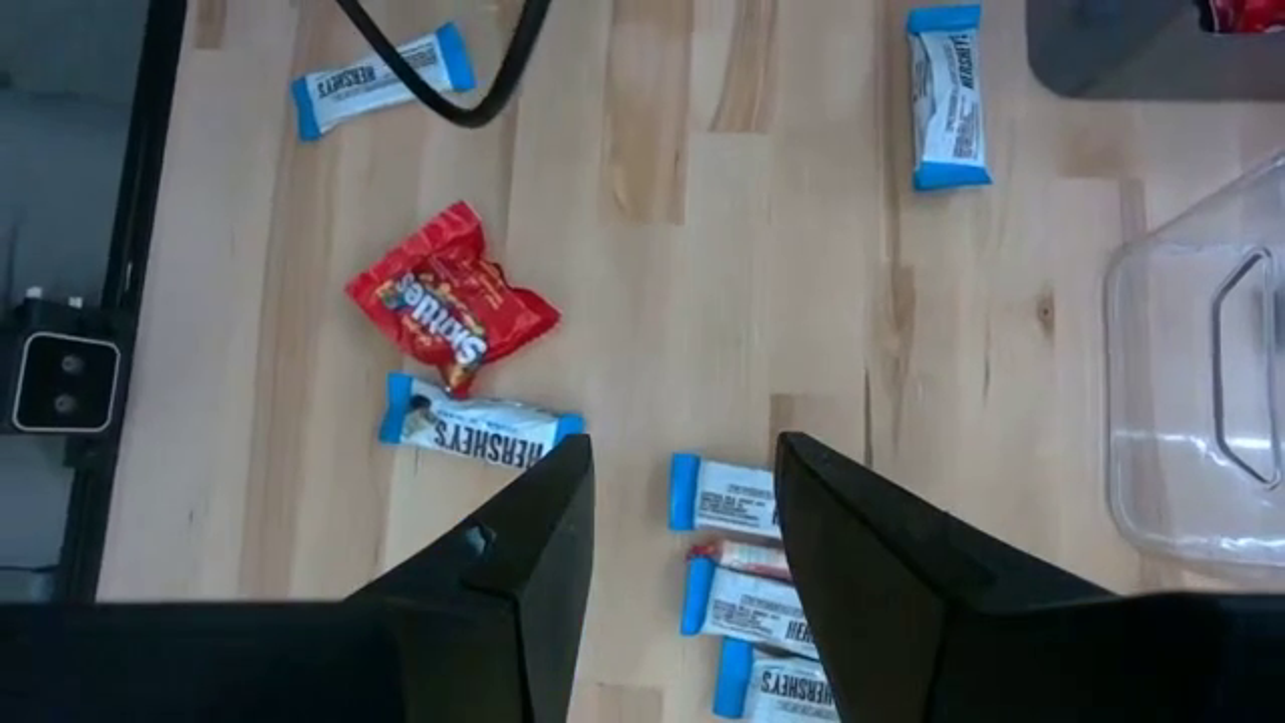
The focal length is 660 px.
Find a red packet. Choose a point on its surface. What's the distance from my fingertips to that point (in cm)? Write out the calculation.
Where the fingertips would meet: at (703, 469), depth ≈ 10.9 cm
Red packet: at (434, 294), depth ≈ 30.6 cm
Forward = object depth - fingertip depth = 30.6 - 10.9 = 19.7 cm
Right of the fingertips ≈ -10.6 cm
Down from the fingertips ≈ -4.8 cm
Straight-line distance = sqrt(forward^2 + right^2 + down^2) = sqrt(19.7^2 + (-10.6)^2 + (-4.8)^2) = 22.9 cm
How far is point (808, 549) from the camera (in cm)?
9.5
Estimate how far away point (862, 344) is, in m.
0.308
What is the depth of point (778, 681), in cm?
27.9
